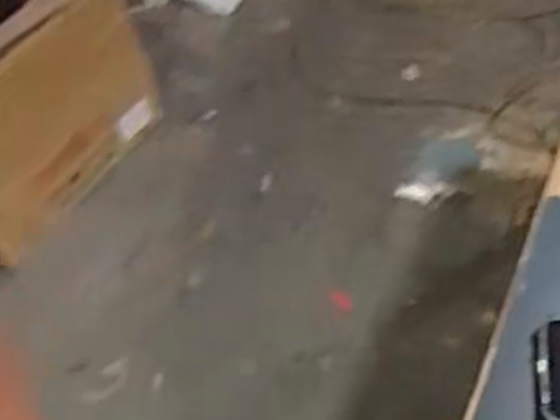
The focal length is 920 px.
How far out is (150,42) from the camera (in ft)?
6.734

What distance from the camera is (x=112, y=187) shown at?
5.779ft

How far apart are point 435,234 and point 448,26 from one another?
494 millimetres

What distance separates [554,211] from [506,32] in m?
1.263

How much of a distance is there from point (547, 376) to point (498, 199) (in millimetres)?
1094

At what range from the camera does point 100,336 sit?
1628 mm

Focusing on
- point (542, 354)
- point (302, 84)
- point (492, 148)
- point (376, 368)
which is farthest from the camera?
point (302, 84)

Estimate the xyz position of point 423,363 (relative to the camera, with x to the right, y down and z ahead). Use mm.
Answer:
(234, 251, 1486)

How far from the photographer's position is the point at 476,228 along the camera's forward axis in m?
1.598

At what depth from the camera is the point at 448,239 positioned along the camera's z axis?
159.8 centimetres

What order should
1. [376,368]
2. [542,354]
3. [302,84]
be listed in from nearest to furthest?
[542,354] < [376,368] < [302,84]

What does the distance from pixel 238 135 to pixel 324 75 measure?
240 mm

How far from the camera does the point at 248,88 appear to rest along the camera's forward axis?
1957 mm

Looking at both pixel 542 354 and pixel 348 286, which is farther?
pixel 348 286

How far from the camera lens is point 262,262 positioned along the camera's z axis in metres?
1.634

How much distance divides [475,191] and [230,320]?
0.497m

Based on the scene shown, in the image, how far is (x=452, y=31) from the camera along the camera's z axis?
1854 millimetres

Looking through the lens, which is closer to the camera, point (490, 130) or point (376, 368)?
point (376, 368)

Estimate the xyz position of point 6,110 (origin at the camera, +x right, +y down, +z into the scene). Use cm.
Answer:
(-39.9, -15.0, 146.9)

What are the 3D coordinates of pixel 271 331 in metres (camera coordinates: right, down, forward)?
(-0.011, 0.205, 1.580)

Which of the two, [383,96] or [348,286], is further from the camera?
[383,96]

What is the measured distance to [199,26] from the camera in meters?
2.040

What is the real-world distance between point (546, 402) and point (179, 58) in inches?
61.69
